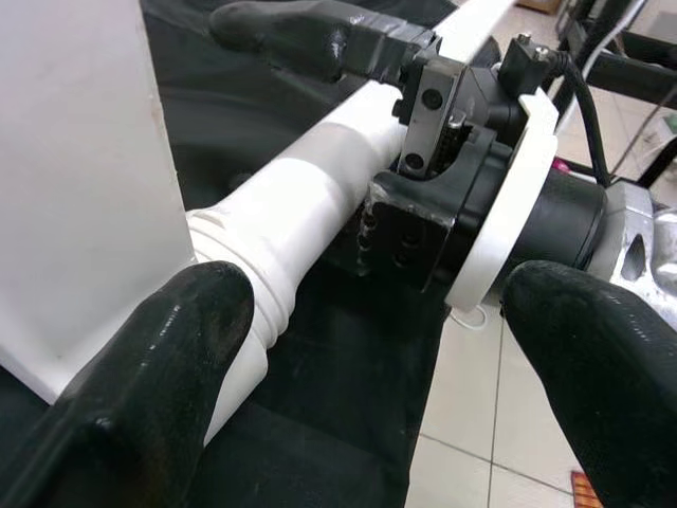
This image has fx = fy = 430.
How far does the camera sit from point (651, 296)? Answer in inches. 4.5 inches
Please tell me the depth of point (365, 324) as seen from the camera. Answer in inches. 6.3 inches
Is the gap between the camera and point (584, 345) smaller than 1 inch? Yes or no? no
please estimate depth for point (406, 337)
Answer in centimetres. 15.7 centimetres
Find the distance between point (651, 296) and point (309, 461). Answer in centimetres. 10.7 centimetres
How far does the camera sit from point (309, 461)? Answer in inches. 5.1 inches
